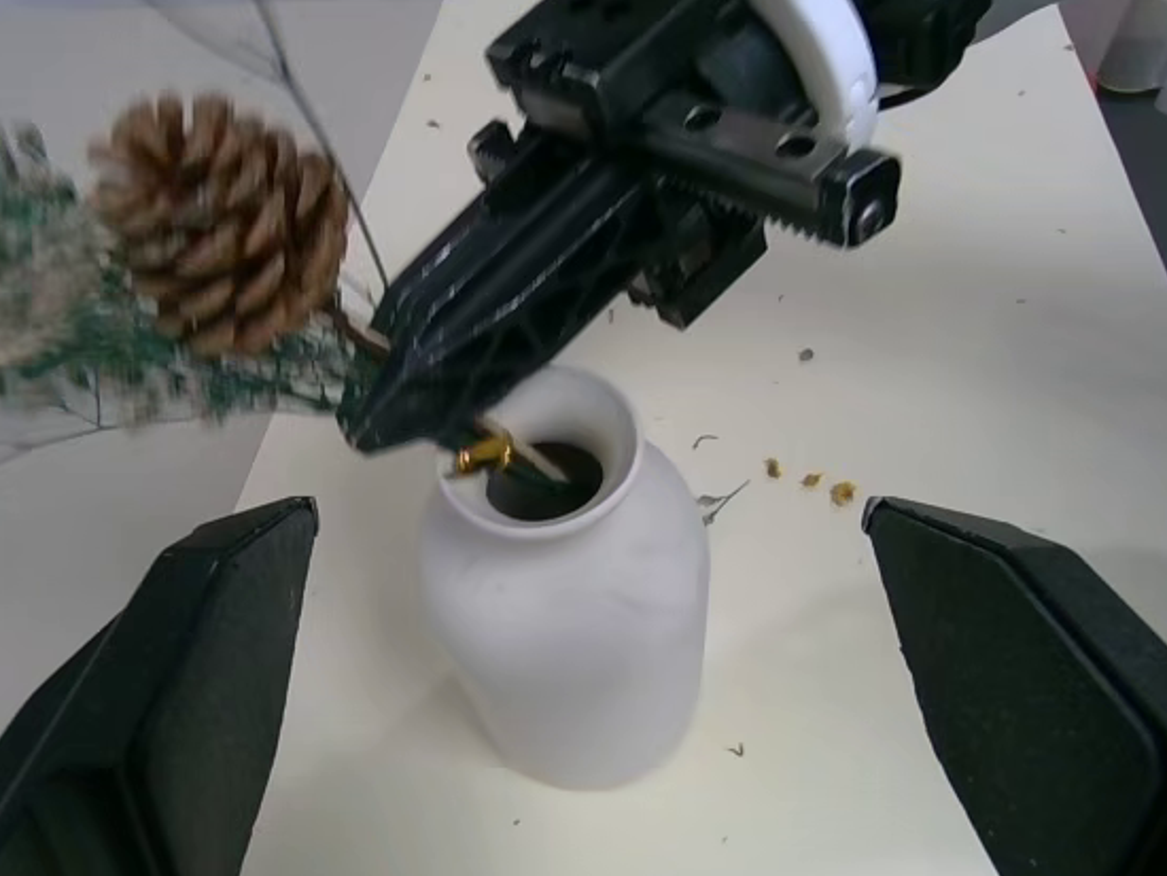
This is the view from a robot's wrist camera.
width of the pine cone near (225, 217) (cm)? About 3.6 cm.
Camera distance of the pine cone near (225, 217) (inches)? Somewhere near 5.1 in.
